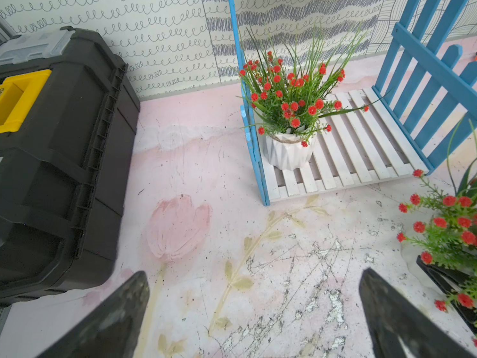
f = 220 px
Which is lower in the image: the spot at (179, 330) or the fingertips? the spot at (179, 330)
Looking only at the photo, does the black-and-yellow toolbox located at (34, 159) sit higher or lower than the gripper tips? higher
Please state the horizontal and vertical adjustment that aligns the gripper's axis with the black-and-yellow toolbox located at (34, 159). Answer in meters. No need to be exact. 0.25 m to the left, then 0.02 m down
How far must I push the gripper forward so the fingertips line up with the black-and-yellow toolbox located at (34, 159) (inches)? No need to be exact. 6 in
